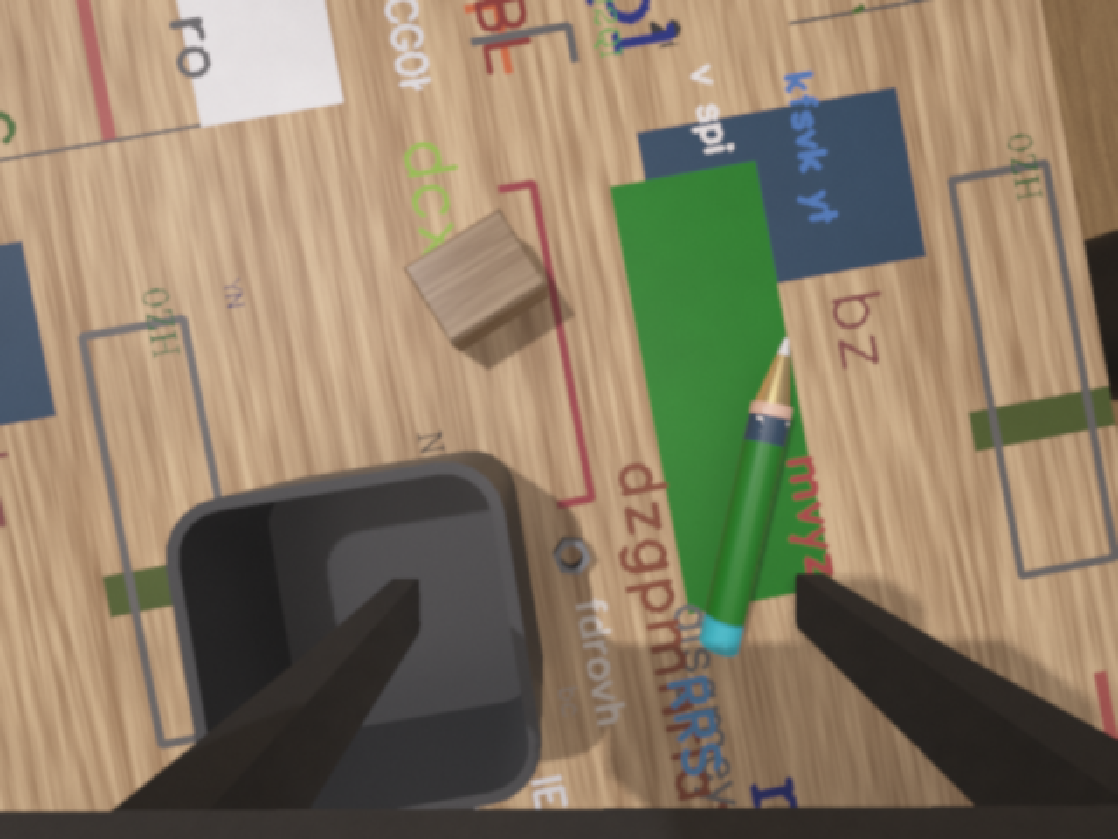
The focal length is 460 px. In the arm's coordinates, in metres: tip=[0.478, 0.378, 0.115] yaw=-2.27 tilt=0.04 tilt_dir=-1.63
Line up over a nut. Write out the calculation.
Nut: pixel (579, 563)
Going straight down, the gripper lands at: (588, 542)
Gap right in the image ~ -0.004 m
Gap up in the image ~ -0.007 m
Image right, in the arm's axes = (cos(yaw), sin(yaw)) = (cos(-2.27), sin(-2.27)) = (-0.644, -0.765)
Image up, in the arm's axes = (-sin(yaw), cos(yaw)) = (0.765, -0.644)
Move = gap right * image right + gap up * image up = -0.004 * (-0.644, -0.765) + (-0.007) * (0.765, -0.644) = (-0.003, 0.008) m
New position = tip + move = (0.478, 0.378) + (-0.003, 0.008) = (0.475, 0.386) m
Length of the move = sqrt((-0.003)**2 + 0.008**2) = 0.009 m
Already lined up (within 0.02 m)? 0.009 < 0.02, so yes
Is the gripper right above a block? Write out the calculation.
Block: pixel (477, 280)
Going straight down, the gripper lands at: (588, 542)
Gap right in the image ~ -0.039 m
Gap up in the image ~ 0.099 m
Image right, in the arm's axes = (cos(yaw), sin(yaw)) = (cos(-2.27), sin(-2.27)) = (-0.644, -0.765)
Image up, in the arm's axes = (-sin(yaw), cos(yaw)) = (0.765, -0.644)
Move = gap right * image right + gap up * image up = -0.039 * (-0.644, -0.765) + 0.099 * (0.765, -0.644) = (0.101, -0.034) m
New position = tip + move = (0.478, 0.378) + (0.101, -0.034) = (0.579, 0.344) m
Length of the move = sqrt(0.101**2 + (-0.034)**2) = 0.107 m
Lined up (within 0.02 m)? 0.107 >= 0.02, so no
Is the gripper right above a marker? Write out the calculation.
Marker: pixel (748, 511)
Going straight down, the gripper lands at: (588, 542)
Gap right in the image ~ 0.060 m
Gap up in the image ~ 0.014 m
Image right, in the arm's axes = (cos(yaw), sin(yaw)) = (cos(-2.27), sin(-2.27)) = (-0.644, -0.765)
Image up, in the arm's axes = (-sin(yaw), cos(yaw)) = (0.765, -0.644)
Move = gap right * image right + gap up * image up = 0.060 * (-0.644, -0.765) + 0.014 * (0.765, -0.644) = (-0.028, -0.055) m
New position = tip + move = (0.478, 0.378) + (-0.028, -0.055) = (0.450, 0.323) m
Length of the move = sqrt((-0.028)**2 + (-0.055)**2) = 0.062 m
Lined up (within 0.02 m)? 0.062 >= 0.02, so no
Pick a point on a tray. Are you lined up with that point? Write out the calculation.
Tray: pixel (325, 570)
Going straight down, the gripper lands at: (588, 542)
Gap right in the image ~ -0.103 m
Gap up in the image ~ -0.008 m
Image right, in the arm's axes = (cos(yaw), sin(yaw)) = (cos(-2.27), sin(-2.27)) = (-0.644, -0.765)
Image up, in the arm's axes = (-sin(yaw), cos(yaw)) = (0.765, -0.644)
Move = gap right * image right + gap up * image up = -0.103 * (-0.644, -0.765) + (-0.008) * (0.765, -0.644) = (0.060, 0.084) m
New position = tip + move = (0.478, 0.378) + (0.060, 0.084) = (0.538, 0.462) m
Length of the move = sqrt(0.060**2 + 0.084**2) = 0.103 m
Lined up (within 0.02 m)? 0.103 >= 0.02, so no
